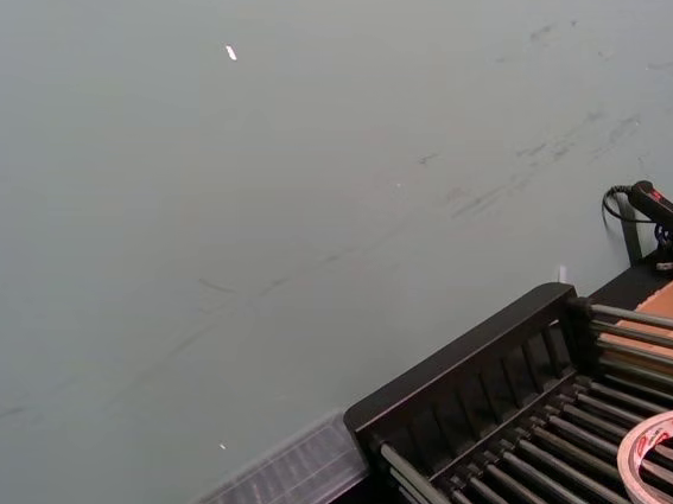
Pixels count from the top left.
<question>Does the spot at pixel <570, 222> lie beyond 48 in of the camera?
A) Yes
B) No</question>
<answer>B)</answer>
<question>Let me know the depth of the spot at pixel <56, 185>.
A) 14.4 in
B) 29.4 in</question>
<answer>A)</answer>
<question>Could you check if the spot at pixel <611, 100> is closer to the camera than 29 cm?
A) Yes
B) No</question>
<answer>B)</answer>
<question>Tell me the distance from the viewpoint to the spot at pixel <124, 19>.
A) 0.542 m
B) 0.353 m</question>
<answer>B)</answer>
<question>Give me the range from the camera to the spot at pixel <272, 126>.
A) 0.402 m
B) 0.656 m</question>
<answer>A)</answer>
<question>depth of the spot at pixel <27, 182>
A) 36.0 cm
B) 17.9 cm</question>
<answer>A)</answer>
